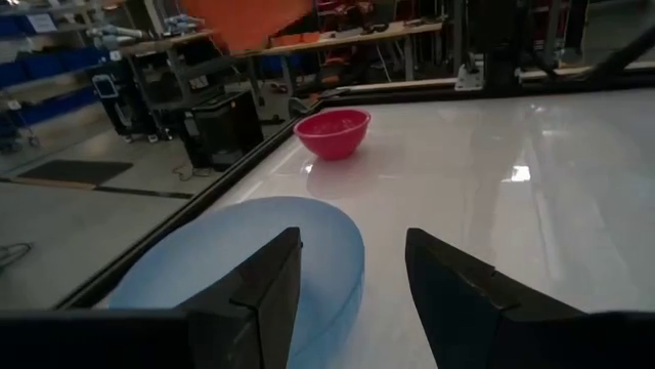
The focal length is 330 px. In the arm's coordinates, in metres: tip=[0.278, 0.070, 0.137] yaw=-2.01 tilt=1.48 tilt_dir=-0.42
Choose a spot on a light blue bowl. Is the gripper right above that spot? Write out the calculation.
Light blue bowl: pixel (205, 268)
Where the gripper would land: below the image
Error right in the image ≈ -0.133 m
Error up in the image ≈ 0.133 m
Image right, in the arm's axes = (cos(yaw), sin(yaw)) = (cos(-2.01), sin(-2.01)) = (-0.425, -0.905)
Image up, in the arm's axes = (-sin(yaw), cos(yaw)) = (0.905, -0.425)
Move = error right * image right + error up * image up = -0.133 * (-0.425, -0.905) + 0.133 * (0.905, -0.425) = (0.177, 0.064) m
Goal = tip + move = (0.278, 0.070) + (0.177, 0.064) = (0.455, 0.134) m
Length of the move = sqrt(0.177^2 + 0.064^2) = 0.188 m
Lined up (within 0.02 m)? 0.188 >= 0.02, so no
